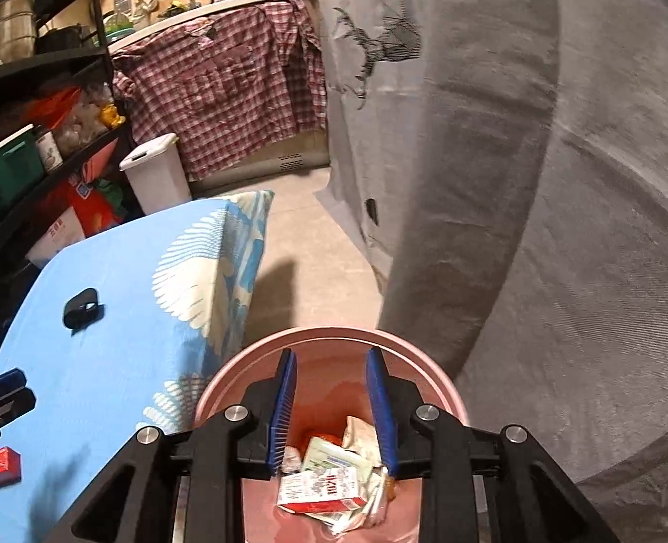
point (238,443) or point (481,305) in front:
point (238,443)
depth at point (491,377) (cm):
26.2
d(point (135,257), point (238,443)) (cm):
43.1
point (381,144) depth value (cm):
42.5
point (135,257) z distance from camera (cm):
38.8
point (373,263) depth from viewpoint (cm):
66.3
